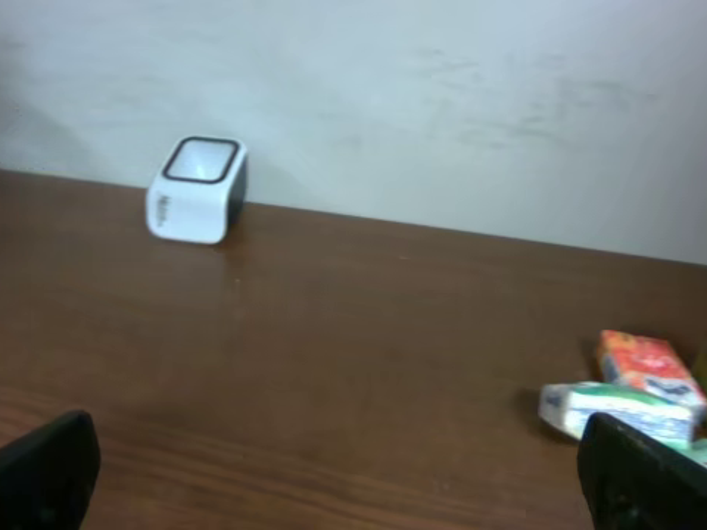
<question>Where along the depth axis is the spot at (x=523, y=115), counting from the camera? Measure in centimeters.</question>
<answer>Depth: 55.1 centimeters.</answer>
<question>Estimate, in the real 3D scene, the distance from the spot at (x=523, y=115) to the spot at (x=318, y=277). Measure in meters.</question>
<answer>That's roughly 0.300 meters.</answer>
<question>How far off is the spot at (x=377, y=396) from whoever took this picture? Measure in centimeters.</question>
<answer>Estimated at 34.8 centimeters.</answer>
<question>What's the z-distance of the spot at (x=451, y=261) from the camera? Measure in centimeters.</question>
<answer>The camera is 55.0 centimeters from the spot at (x=451, y=261).</answer>
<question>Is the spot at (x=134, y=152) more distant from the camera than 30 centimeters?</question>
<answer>yes</answer>
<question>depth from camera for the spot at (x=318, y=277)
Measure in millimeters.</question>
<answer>It's roughly 490 millimeters from the lens.</answer>
